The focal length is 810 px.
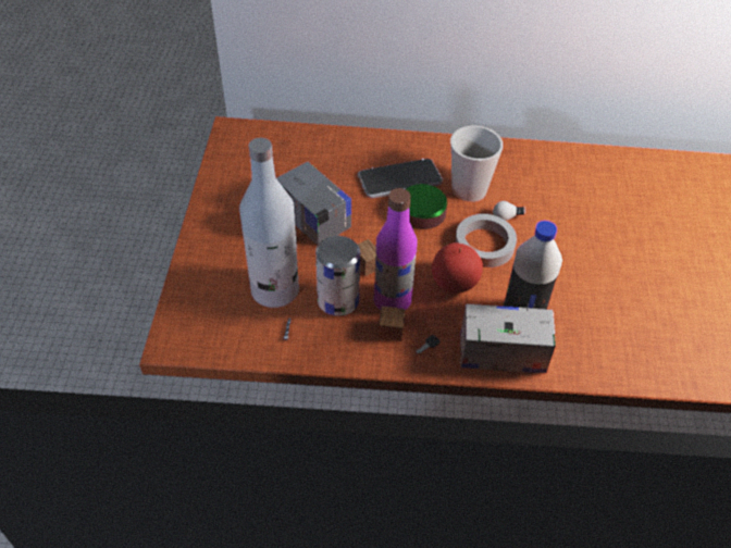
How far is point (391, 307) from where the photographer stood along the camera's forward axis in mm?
1274

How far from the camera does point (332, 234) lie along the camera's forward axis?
1.380 metres

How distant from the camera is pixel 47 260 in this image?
2.316 m

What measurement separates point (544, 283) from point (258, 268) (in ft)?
1.391

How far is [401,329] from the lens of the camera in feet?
4.031

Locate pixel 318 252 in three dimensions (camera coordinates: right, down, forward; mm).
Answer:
(-70, -31, 1205)

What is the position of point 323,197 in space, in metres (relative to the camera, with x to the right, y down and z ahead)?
(-0.069, -0.127, 1.352)

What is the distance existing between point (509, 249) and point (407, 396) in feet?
2.602

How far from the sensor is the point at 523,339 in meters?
1.167

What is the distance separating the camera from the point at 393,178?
147.5 cm

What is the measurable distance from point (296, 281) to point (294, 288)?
0.042 ft

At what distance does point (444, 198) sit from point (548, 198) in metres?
0.204

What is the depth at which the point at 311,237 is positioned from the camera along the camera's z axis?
1.378 m

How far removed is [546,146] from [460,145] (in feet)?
0.725

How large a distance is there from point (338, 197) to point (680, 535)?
2.589ft

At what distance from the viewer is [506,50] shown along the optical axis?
1.561 metres

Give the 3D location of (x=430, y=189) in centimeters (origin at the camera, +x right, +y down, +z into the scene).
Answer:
(11.3, -14.8, 142.0)

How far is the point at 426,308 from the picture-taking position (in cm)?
129.5
